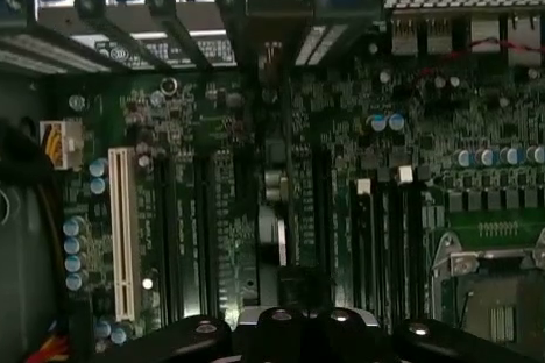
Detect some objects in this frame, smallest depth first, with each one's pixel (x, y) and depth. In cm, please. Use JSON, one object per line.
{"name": "beige expansion slot", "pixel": [121, 172], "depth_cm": 22.8}
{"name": "blue capacitor", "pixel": [73, 282], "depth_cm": 22.9}
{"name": "blue capacitor", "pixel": [72, 263], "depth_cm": 23.0}
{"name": "blue capacitor", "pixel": [71, 246], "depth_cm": 23.0}
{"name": "blue capacitor", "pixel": [98, 185], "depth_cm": 23.1}
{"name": "blue capacitor", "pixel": [98, 168], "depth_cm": 23.2}
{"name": "blue capacitor", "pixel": [379, 123], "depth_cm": 23.4}
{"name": "blue capacitor", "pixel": [396, 122], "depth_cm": 23.4}
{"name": "black memory slot", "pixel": [167, 244], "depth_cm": 23.8}
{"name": "black memory slot", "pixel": [204, 168], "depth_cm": 24.0}
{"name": "black memory slot", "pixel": [321, 162], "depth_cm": 24.2}
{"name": "black memory slot", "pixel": [398, 296], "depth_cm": 24.3}

